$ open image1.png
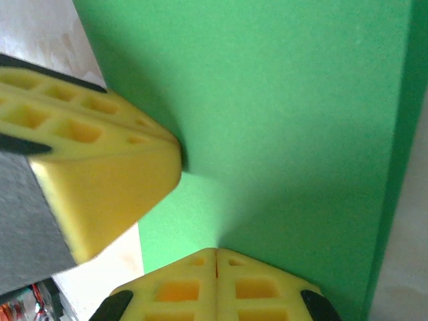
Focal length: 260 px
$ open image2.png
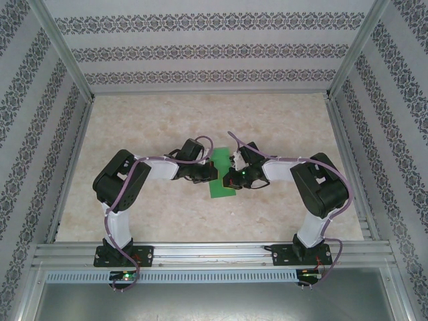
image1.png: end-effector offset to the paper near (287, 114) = right: 1 inch, up: 2 inches, back: 0 inches
